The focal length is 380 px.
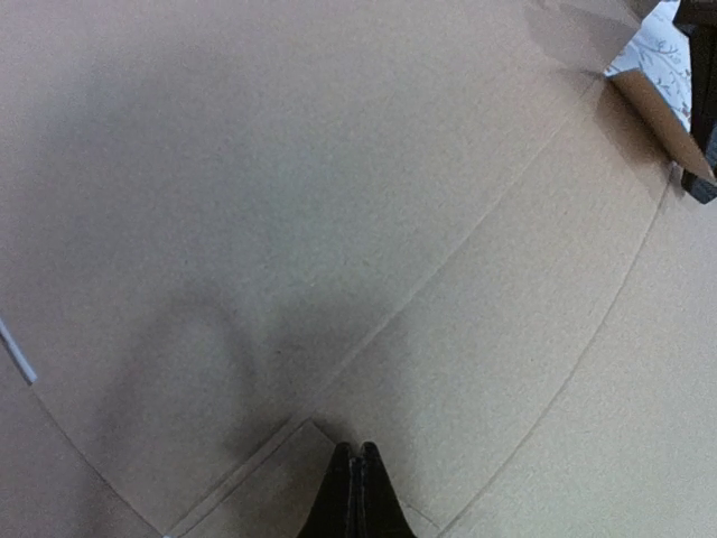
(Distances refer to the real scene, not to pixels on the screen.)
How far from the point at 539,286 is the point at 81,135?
158 mm

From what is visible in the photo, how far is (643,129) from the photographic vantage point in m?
0.140

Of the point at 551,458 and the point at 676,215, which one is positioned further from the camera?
the point at 676,215

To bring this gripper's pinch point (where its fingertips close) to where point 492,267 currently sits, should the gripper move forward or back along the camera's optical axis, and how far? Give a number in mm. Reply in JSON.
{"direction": "forward", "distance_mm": 20}

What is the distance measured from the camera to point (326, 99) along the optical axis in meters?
0.113

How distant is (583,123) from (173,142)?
0.153 m

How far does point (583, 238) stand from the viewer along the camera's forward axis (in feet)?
0.398

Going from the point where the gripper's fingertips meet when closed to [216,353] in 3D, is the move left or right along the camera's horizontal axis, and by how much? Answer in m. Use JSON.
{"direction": "left", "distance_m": 0.037}

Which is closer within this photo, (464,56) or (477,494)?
(477,494)

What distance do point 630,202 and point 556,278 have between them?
0.187 ft

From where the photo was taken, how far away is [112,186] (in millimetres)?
97

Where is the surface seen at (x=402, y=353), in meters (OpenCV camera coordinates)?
(0.013, 0.025, 0.104)

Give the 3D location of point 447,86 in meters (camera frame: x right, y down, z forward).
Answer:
(0.032, -0.062, 0.122)

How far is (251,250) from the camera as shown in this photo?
101 mm

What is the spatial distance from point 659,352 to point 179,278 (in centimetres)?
17.8

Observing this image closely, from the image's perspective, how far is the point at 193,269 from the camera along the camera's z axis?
98 millimetres

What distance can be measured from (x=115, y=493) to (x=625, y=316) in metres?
0.183

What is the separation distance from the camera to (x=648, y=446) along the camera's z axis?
0.371 ft

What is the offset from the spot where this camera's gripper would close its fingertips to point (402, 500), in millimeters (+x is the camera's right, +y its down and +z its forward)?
(13, 17, 4)

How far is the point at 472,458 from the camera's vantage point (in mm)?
102

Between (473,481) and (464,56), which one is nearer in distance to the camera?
(473,481)

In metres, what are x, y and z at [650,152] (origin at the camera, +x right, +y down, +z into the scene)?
(0.139, -0.052, 0.138)

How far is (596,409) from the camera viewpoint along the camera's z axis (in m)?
0.111

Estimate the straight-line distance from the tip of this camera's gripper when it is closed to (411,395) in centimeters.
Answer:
2.4

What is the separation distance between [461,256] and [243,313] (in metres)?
0.065
